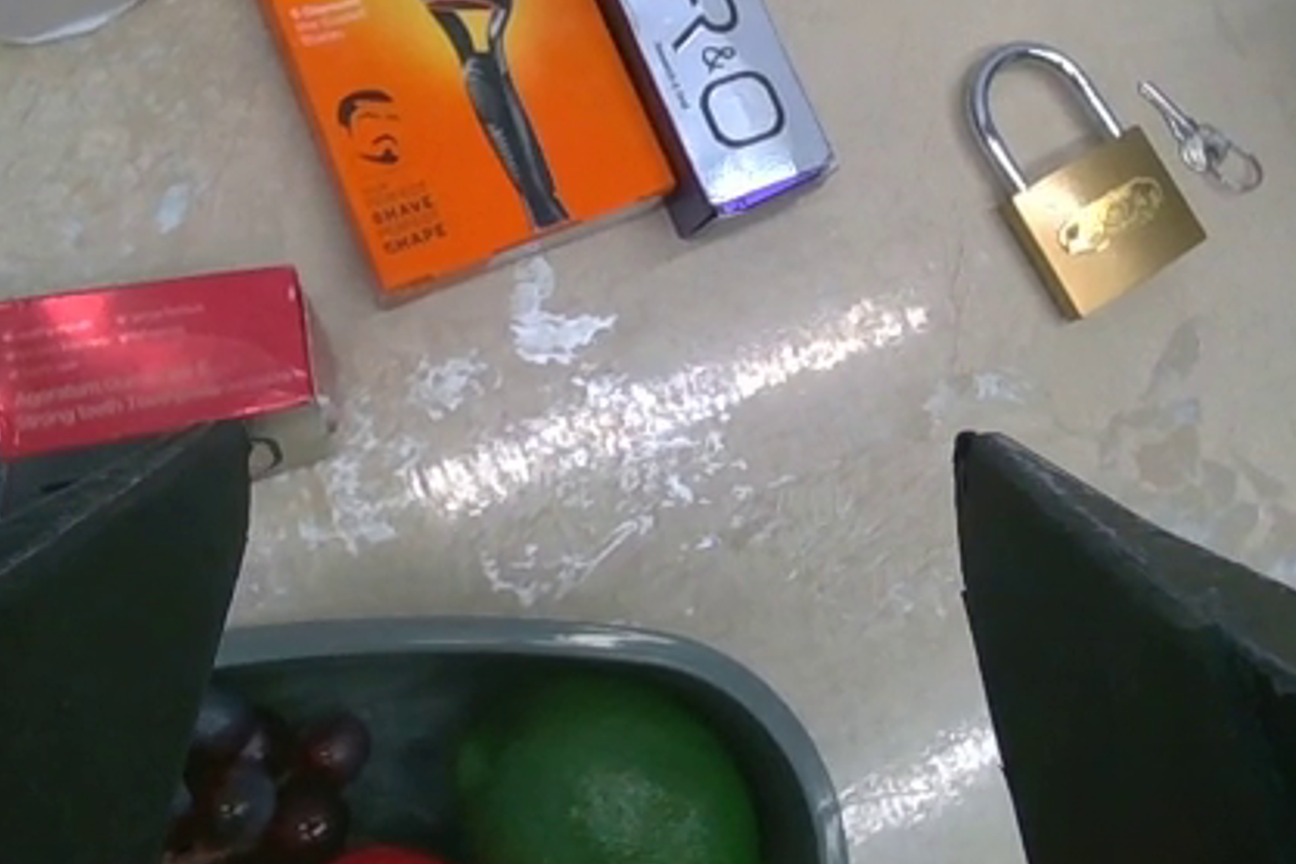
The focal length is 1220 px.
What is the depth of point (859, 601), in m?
0.394
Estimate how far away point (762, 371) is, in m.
0.407
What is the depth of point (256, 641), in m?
0.289
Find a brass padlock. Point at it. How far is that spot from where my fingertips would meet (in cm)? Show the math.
Where the fingertips would meet: at (596, 456), depth ≈ 14.8 cm
Brass padlock: at (1101, 222), depth ≈ 43.6 cm
Ahead = object depth − fingertip depth = 43.6 − 14.8 = 28.8 cm
Right of the fingertips ≈ 16.6 cm
Down from the fingertips ≈ -3.6 cm
Distance = √(ahead² + right² + down²) = √(28.8² + 16.6² + (-3.6)²) = 33.4 cm
